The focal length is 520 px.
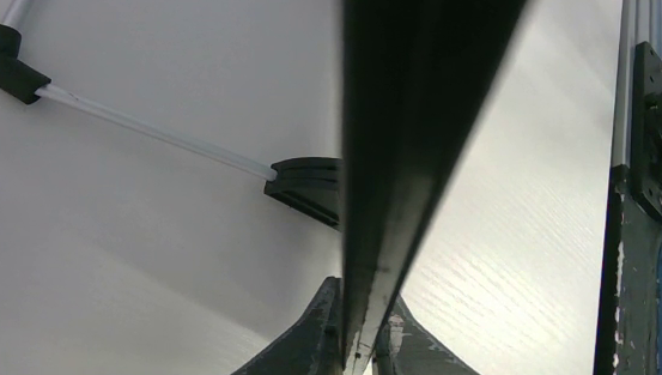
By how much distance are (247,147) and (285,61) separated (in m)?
0.048

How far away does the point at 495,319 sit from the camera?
0.268 metres

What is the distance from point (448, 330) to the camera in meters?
0.246

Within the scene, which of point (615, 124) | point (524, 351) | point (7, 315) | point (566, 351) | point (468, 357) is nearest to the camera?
point (7, 315)

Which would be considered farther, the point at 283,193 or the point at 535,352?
the point at 535,352

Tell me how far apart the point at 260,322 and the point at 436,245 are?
0.345ft

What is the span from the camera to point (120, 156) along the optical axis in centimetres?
18.1

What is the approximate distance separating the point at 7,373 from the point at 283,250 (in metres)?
0.097

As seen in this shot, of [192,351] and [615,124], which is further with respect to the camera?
[615,124]

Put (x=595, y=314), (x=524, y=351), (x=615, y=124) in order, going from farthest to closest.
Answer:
(x=615, y=124) → (x=595, y=314) → (x=524, y=351)

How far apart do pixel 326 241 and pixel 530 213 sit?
0.159 metres

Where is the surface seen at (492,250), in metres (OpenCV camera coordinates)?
(0.091, 0.036, 0.283)

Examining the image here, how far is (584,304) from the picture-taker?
324mm

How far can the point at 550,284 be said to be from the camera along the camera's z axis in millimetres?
307

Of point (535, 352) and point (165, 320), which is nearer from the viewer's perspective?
point (165, 320)

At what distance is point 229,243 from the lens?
194mm

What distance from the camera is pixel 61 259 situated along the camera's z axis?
161 millimetres

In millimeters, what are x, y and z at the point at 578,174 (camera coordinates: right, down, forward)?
(180, -10, 365)

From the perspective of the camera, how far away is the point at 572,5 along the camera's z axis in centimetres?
43.7

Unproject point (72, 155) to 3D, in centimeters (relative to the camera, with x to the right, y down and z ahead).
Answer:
(-8.3, -1.0, 17.2)

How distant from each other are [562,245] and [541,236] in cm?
2.4

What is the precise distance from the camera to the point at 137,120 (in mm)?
186

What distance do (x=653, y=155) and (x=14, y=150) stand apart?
0.456 meters
